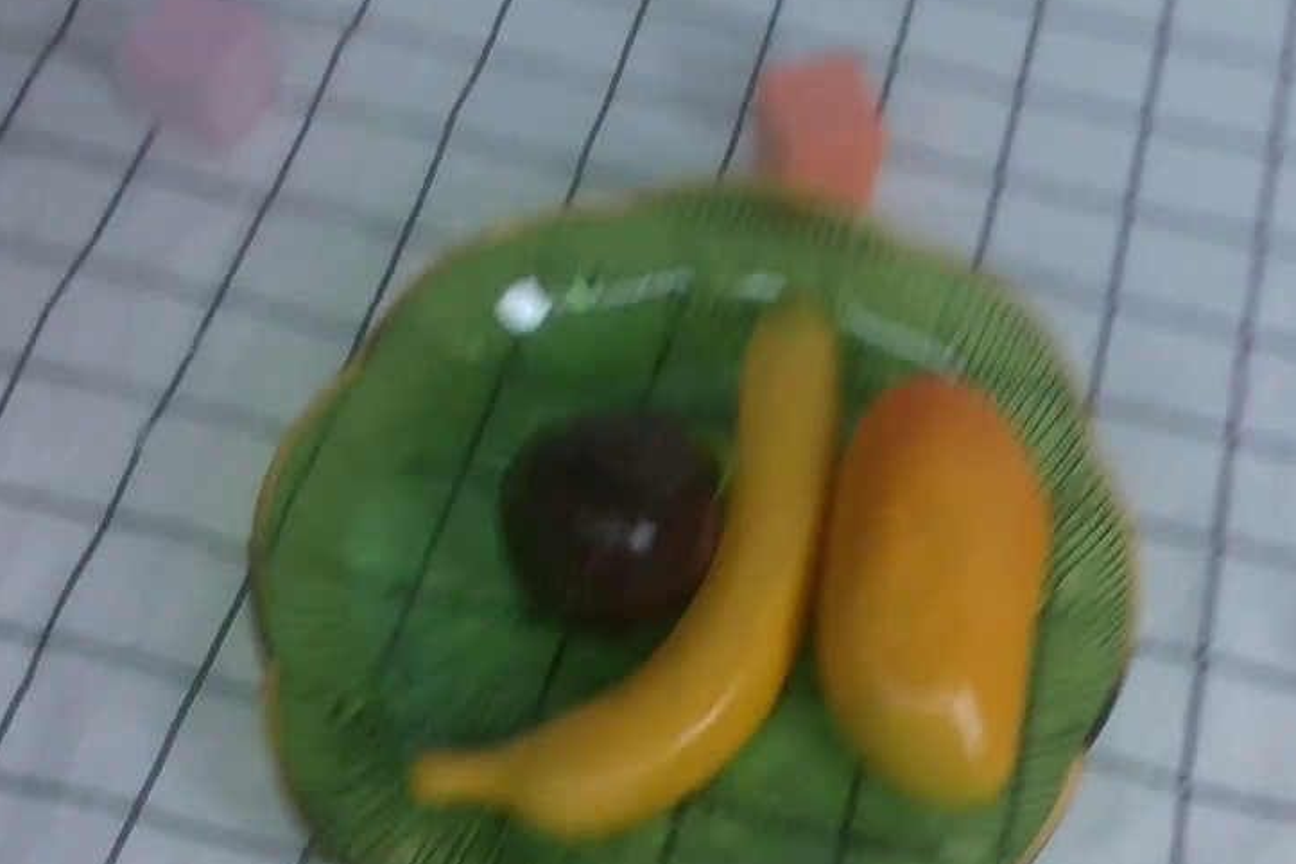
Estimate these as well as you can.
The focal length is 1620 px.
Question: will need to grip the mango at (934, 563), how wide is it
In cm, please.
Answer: roughly 6cm

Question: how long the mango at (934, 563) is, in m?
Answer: roughly 0.12m

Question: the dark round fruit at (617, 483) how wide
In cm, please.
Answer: roughly 6cm

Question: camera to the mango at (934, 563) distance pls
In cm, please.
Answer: roughly 46cm

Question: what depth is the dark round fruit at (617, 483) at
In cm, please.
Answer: roughly 46cm

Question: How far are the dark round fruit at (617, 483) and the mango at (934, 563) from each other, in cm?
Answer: roughly 9cm

